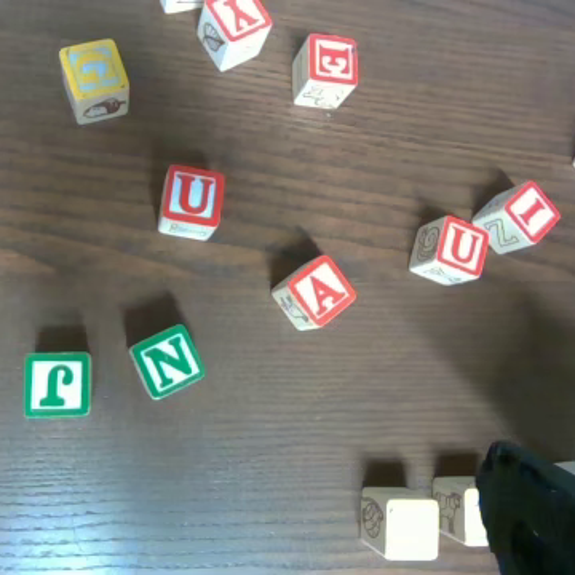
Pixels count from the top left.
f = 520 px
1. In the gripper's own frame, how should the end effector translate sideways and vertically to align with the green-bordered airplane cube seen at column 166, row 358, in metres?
0.025 m left, then 0.074 m down
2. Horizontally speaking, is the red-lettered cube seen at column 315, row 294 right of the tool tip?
yes
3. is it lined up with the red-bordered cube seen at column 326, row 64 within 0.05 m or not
no
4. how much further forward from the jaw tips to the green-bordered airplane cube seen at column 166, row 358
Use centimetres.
14.7 cm
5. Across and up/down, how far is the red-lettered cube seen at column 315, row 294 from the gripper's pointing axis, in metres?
0.053 m right, then 0.054 m down
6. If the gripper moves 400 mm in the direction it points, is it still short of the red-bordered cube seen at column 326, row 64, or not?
no
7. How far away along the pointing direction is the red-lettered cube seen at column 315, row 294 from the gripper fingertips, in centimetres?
17.9 cm
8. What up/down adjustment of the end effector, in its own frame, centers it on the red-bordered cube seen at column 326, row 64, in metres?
0.056 m up
